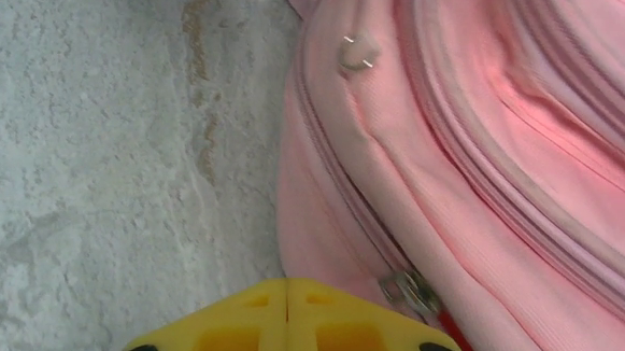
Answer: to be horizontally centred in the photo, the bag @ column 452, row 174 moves left.
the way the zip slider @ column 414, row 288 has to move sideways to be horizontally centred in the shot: left.
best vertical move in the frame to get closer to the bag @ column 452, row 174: up
